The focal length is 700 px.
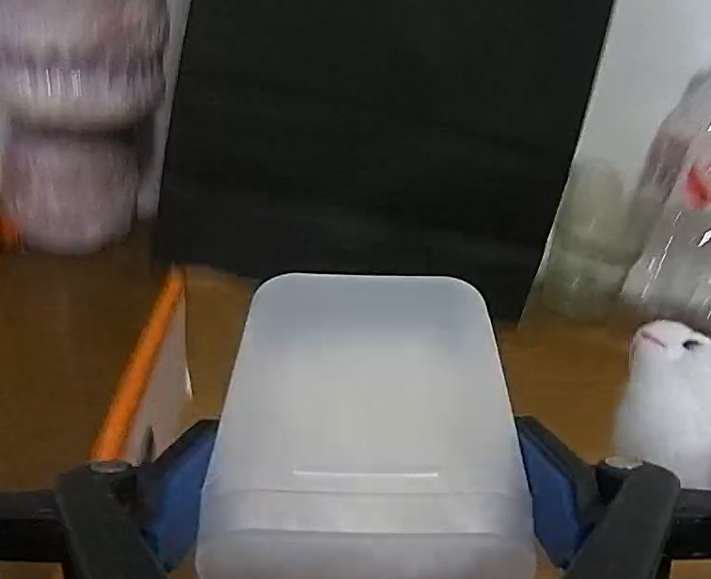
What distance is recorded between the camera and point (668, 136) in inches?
20.55

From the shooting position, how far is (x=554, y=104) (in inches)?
16.10

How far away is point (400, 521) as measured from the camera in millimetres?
111

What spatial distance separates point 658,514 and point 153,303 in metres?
0.384

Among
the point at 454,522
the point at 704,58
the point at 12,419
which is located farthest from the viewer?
the point at 704,58

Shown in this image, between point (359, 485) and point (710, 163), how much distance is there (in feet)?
1.584

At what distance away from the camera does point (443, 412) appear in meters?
0.131

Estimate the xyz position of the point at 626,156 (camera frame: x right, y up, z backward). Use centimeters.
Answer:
(22.7, 11.0, -55.1)

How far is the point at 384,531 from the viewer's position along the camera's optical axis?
10.9 centimetres

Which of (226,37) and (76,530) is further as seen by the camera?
(226,37)

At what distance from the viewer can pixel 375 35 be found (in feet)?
1.315

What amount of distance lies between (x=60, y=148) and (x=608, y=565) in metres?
0.440

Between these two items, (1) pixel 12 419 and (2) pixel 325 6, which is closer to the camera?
(1) pixel 12 419

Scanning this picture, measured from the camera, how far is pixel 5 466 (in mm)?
286

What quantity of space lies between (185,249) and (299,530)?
366mm

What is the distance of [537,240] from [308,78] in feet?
0.589

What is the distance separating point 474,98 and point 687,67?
9.08 inches

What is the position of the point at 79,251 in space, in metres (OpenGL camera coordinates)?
(-0.193, 0.025, -0.466)

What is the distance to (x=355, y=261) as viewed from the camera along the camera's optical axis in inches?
18.11

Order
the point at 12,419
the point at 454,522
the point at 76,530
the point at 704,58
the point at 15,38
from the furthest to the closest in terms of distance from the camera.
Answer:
the point at 704,58 → the point at 15,38 → the point at 12,419 → the point at 454,522 → the point at 76,530

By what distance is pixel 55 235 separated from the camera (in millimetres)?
458

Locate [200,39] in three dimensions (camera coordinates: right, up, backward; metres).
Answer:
(-0.094, 0.150, -0.398)

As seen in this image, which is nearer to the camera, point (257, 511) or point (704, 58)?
point (257, 511)
